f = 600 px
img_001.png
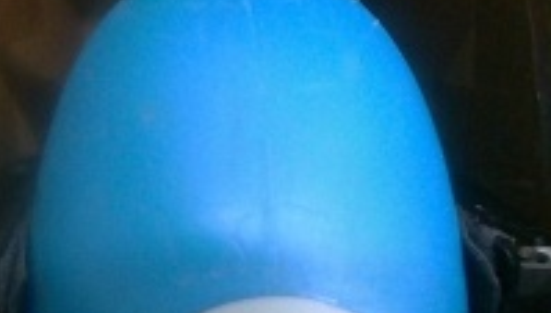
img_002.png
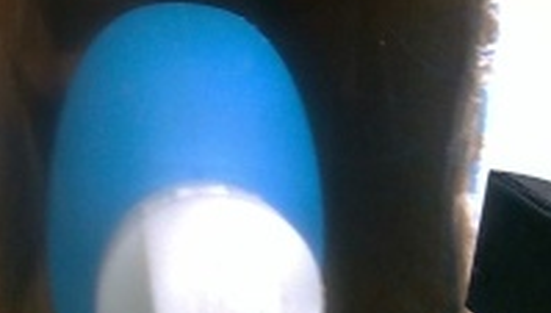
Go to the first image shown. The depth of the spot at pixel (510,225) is 8.4 cm.
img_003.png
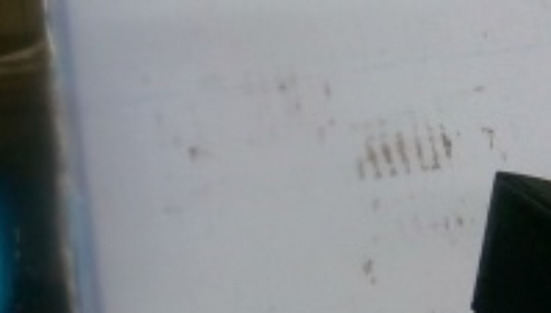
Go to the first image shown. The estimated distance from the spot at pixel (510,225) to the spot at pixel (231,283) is 3.8 cm.
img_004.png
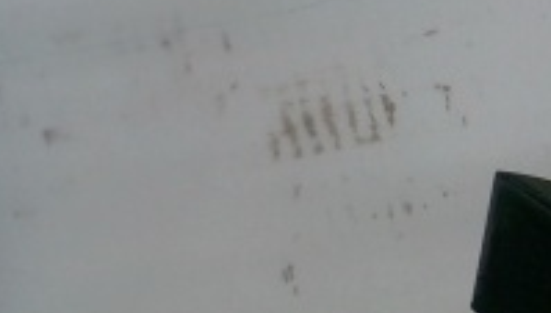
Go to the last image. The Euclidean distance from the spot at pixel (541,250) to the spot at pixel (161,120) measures 23.6 cm.
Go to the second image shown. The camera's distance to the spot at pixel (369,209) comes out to 15.7 cm.
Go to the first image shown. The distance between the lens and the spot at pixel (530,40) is 10.4 cm.
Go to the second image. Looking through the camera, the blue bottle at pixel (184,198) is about 8.7 cm away.
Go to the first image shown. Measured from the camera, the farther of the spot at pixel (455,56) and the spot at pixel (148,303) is the spot at pixel (455,56).
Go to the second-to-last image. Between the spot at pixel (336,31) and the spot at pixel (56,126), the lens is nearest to the spot at pixel (56,126).
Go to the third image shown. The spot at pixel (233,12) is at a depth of 41.4 cm.
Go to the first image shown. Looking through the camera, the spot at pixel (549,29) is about 9.9 cm away.
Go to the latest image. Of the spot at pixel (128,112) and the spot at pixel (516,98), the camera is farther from the spot at pixel (516,98).
